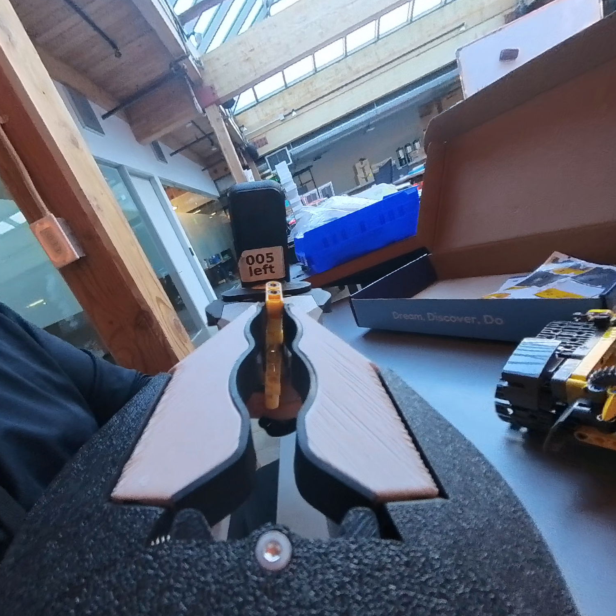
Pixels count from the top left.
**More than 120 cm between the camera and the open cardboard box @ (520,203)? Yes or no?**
No

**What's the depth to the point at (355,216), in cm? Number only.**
79.0

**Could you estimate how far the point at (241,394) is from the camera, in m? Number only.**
0.093

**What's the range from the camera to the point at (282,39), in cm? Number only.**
475.4

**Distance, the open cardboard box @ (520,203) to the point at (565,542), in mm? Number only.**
520

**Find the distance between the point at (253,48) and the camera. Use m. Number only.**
4.758

